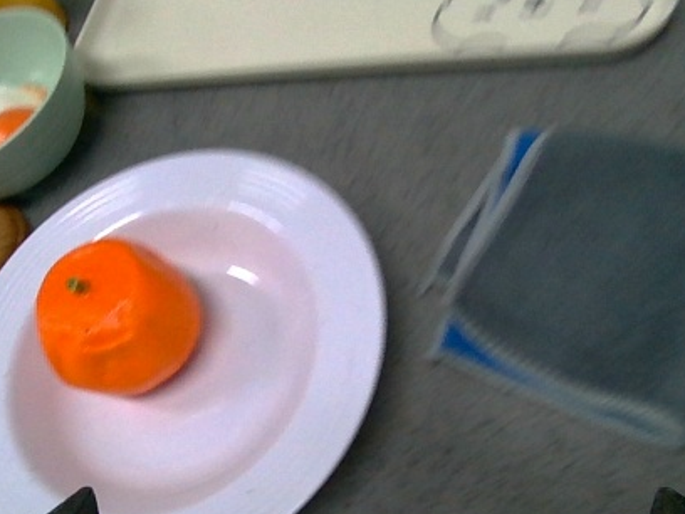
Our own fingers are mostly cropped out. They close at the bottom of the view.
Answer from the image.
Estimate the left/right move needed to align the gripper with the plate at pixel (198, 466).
58 mm to the left
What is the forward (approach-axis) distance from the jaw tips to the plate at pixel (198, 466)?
Approx. 167 mm
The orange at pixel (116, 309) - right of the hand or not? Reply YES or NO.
NO
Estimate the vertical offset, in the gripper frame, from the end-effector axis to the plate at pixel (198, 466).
130 mm down
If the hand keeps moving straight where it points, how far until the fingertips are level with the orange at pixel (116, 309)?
Approx. 191 mm
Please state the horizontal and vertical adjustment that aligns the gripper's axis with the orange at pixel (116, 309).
93 mm to the left and 61 mm down
